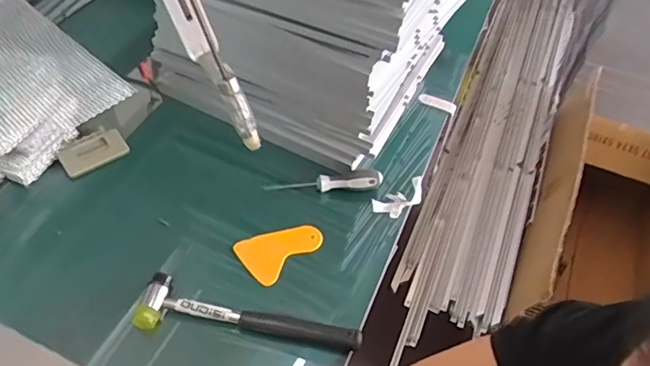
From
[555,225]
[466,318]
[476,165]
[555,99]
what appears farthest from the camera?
[555,99]

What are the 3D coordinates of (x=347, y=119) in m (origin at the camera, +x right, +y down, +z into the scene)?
(0.029, -0.080, 0.658)

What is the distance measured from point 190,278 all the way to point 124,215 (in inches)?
10.97

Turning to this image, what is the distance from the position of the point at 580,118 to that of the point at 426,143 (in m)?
0.386

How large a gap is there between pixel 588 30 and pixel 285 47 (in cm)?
112.8

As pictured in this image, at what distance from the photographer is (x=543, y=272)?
849mm

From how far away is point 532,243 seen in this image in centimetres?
89.8

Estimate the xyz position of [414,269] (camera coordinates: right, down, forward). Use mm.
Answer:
(145, 139, 842)

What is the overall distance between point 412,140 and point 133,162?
0.496m

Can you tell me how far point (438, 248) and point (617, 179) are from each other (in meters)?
0.395

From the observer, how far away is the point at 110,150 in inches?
28.26

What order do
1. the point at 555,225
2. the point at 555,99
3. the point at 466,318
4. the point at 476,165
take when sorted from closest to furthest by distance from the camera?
the point at 466,318 < the point at 555,225 < the point at 476,165 < the point at 555,99

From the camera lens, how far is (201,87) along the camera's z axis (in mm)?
767

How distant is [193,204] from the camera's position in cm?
93.9

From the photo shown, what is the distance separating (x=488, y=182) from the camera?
96.9cm

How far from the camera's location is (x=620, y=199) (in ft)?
3.242

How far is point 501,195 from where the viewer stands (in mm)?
955

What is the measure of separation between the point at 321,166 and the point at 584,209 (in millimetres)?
567

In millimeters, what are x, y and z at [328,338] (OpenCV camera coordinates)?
(3, 167, 560)

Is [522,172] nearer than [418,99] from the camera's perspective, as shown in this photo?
No

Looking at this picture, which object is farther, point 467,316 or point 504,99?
point 504,99

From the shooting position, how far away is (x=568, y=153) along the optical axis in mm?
1117
